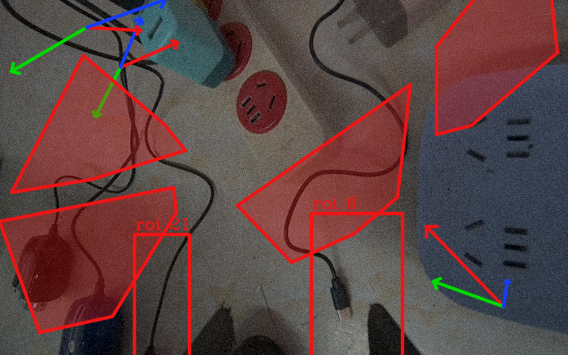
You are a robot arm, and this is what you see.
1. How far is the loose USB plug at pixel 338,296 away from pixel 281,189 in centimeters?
approx. 8cm
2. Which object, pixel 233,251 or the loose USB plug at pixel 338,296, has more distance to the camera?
pixel 233,251
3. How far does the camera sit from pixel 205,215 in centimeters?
approx. 22cm
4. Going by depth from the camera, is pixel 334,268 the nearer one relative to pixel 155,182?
yes
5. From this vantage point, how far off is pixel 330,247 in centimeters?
approx. 17cm
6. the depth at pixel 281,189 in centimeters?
approx. 19cm
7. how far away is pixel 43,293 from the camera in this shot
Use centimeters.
approx. 29cm
